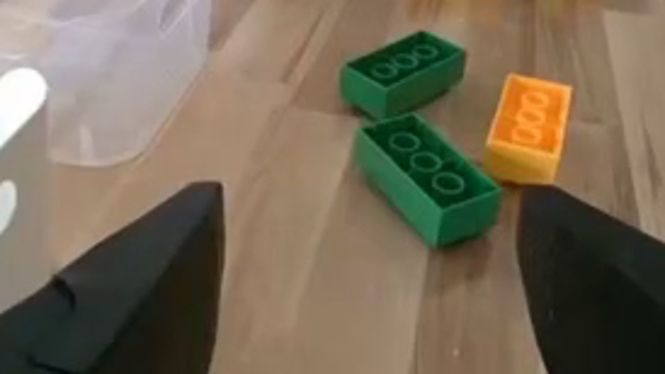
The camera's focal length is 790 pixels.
[request] the green block at (445, 197), width
[reply] Roughly 1.4 in.
[request] Whats the length of the green block at (445, 197)
[reply] Roughly 2.7 in.
[request] What's the z-distance of the green block at (445, 197) from the camera?
[reply] Roughly 12.5 in.
